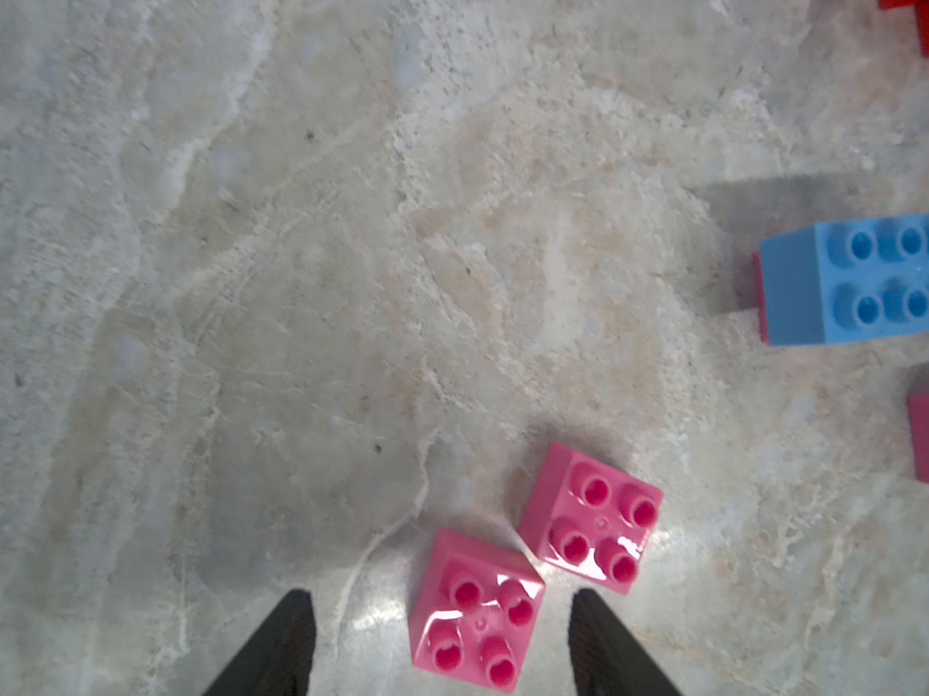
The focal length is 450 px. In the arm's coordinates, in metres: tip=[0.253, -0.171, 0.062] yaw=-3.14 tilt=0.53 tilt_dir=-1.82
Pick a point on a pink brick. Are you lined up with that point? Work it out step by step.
Pink brick: pixel (473, 618)
Going straight down, the gripper lands at: (421, 522)
Error right in the picture ≈ 0.013 m
Error up in the picture ≈ -0.020 m
Picture right, in the arm's axes = (cos(yaw), sin(yaw)) = (cos(-3.14), sin(-3.14)) = (-1.000, -0.002)
Picture up, in the arm's axes = (-sin(yaw), cos(yaw)) = (0.002, -1.000)
Move = error right × picture right + error up × picture up = 0.013 × (-1.000, -0.002) + (-0.020) × (0.002, -1.000) = (-0.013, 0.020) m
New position = tip + move = (0.253, -0.171) + (-0.013, 0.020) = (0.240, -0.151) m
Distance to move = √((-0.013)² + 0.020²) = 0.024 m
Lined up (within 0.02 m)? 0.024 ≥ 0.02, so no
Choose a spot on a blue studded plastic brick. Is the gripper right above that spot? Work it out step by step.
Blue studded plastic brick: pixel (862, 280)
Going straight down, the gripper lands at: (421, 522)
Error right in the picture ≈ 0.120 m
Error up in the picture ≈ 0.069 m
Picture right, in the arm's axes = (cos(yaw), sin(yaw)) = (cos(-3.14), sin(-3.14)) = (-1.000, -0.002)
Picture up, in the arm's axes = (-sin(yaw), cos(yaw)) = (0.002, -1.000)
Move = error right × picture right + error up × picture up = 0.120 × (-1.000, -0.002) + 0.069 × (0.002, -1.000) = (-0.120, -0.069) m
New position = tip + move = (0.253, -0.171) + (-0.120, -0.069) = (0.133, -0.240) m
Distance to move = √((-0.120)² + (-0.069)²) = 0.138 m
Lined up (within 0.02 m)? 0.138 ≥ 0.02, so no
